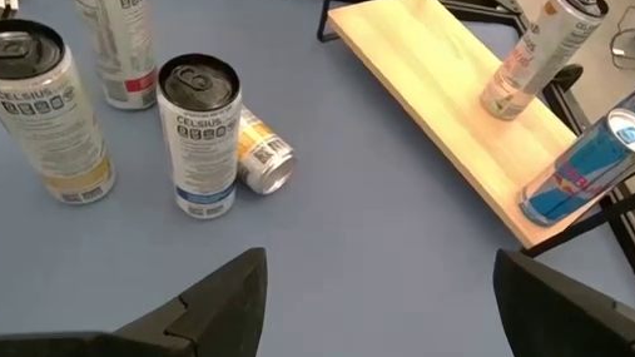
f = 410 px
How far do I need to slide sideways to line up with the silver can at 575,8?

Best guess: 0.206 meters right.

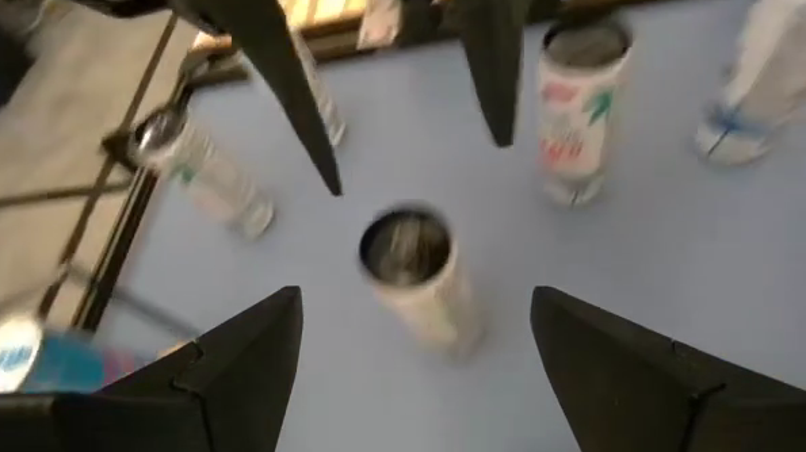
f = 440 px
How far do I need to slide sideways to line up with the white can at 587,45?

Best guess: 0.125 meters right.

